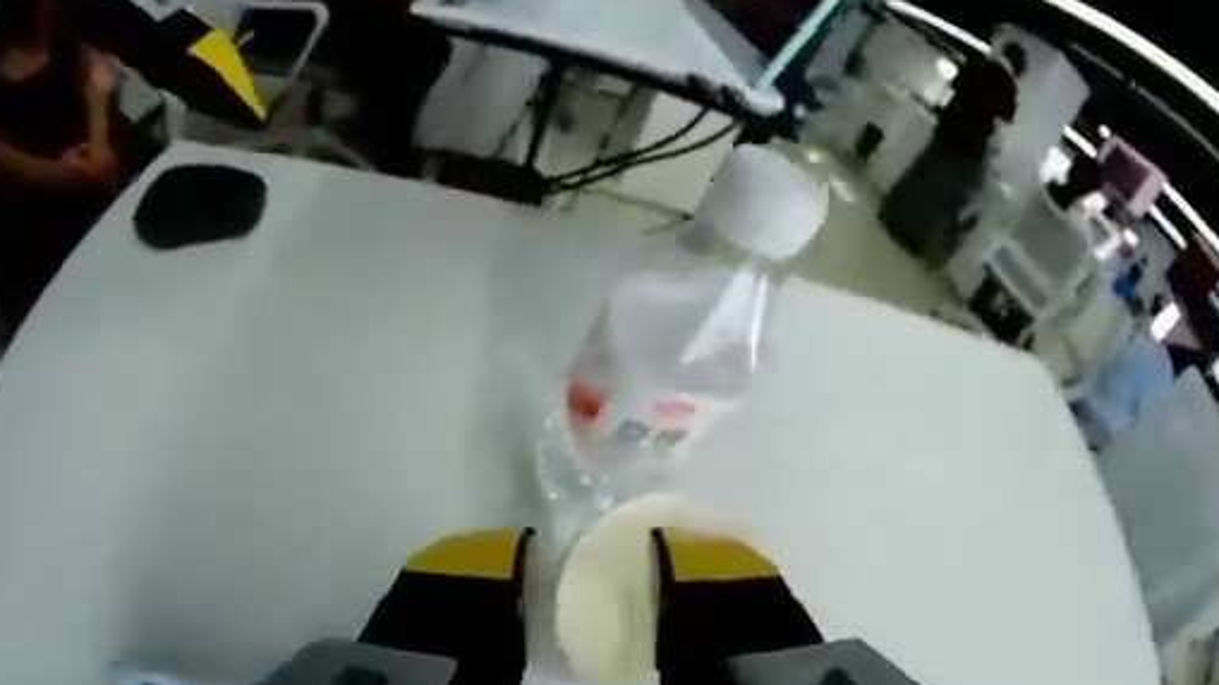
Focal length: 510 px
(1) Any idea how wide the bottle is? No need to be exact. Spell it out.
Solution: Five centimetres.
